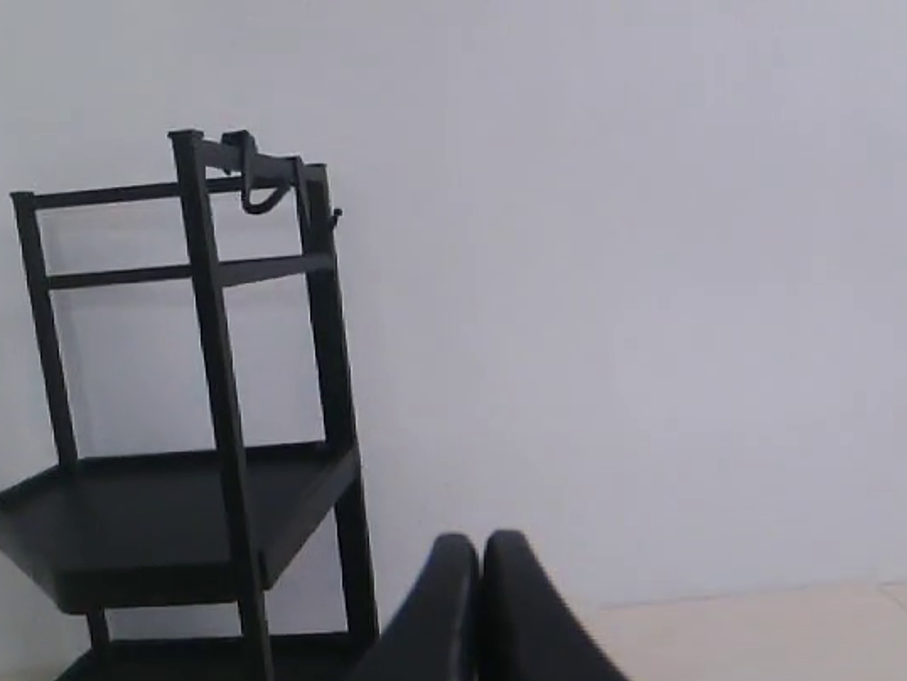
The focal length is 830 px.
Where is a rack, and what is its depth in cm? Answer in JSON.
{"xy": [164, 530], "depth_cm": 47.6}
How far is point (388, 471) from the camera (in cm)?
67.8
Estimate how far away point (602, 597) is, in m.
0.71
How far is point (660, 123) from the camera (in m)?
0.64
